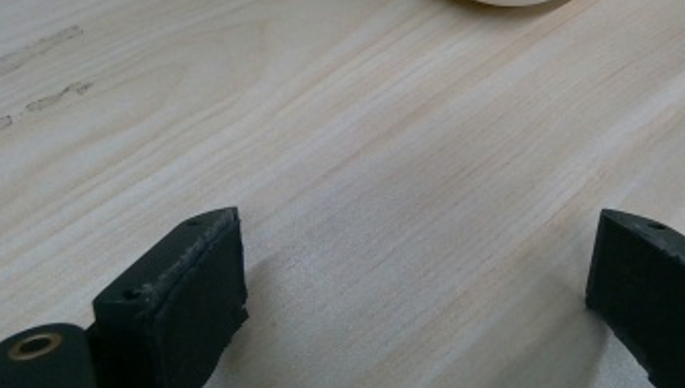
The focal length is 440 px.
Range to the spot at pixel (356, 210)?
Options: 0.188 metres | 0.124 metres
0.124 metres
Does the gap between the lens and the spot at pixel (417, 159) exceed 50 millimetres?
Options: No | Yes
Yes
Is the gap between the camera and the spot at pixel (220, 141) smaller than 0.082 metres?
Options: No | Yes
No
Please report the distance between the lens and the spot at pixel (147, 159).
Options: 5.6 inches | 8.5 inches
5.6 inches
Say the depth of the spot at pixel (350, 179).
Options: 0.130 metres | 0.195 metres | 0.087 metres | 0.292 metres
0.130 metres
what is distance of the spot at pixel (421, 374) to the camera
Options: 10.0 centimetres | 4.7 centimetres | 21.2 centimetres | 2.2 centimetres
10.0 centimetres
